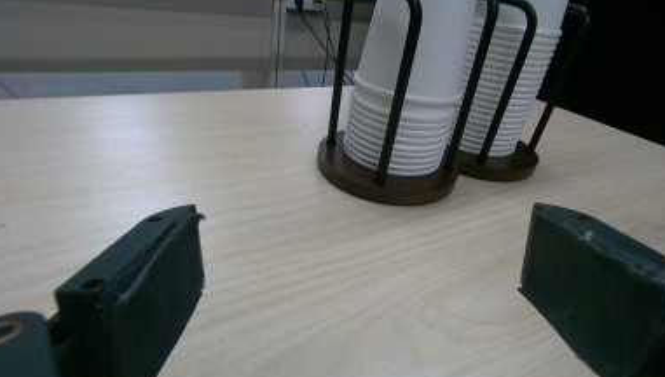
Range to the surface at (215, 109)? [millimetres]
365 millimetres

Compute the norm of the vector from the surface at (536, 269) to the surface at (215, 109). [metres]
0.336 metres

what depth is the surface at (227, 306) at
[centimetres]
16.3 centimetres

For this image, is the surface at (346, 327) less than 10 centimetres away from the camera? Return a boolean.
false

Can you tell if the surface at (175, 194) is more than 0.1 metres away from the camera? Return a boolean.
true

